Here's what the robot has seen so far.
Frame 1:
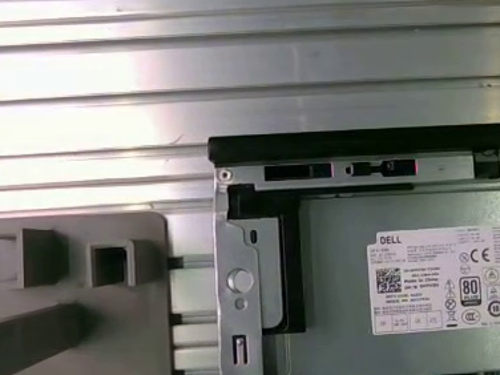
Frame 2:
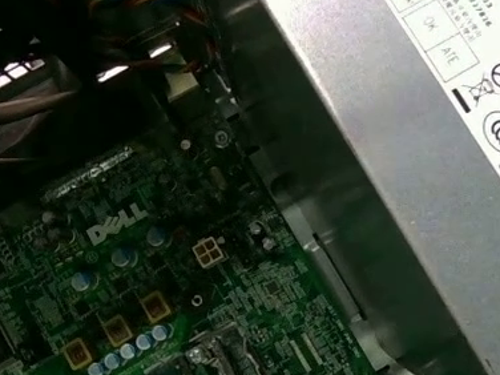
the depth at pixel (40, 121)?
Roughly 17.8cm

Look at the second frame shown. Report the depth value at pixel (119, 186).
Roughly 23.7cm

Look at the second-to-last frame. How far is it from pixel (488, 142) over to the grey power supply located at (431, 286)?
Roughly 6.3cm

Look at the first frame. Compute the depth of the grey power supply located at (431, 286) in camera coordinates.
Roughly 21.0cm

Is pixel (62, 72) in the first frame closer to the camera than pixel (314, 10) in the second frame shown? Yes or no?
No

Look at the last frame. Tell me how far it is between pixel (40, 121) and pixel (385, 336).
Roughly 14.5cm

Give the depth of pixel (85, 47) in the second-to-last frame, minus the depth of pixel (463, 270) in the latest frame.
32.3cm

